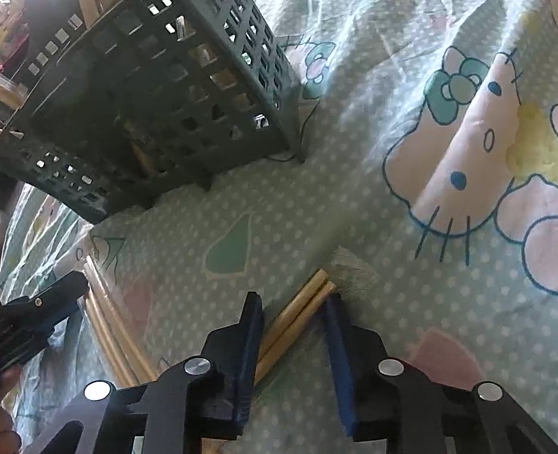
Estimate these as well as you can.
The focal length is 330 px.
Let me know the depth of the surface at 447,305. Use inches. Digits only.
3.9
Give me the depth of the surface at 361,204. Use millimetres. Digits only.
129
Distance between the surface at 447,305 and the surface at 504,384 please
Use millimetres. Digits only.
35
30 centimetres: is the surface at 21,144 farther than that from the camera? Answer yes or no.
no
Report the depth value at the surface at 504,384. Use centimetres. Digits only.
7.9
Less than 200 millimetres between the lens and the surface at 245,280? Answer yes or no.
yes
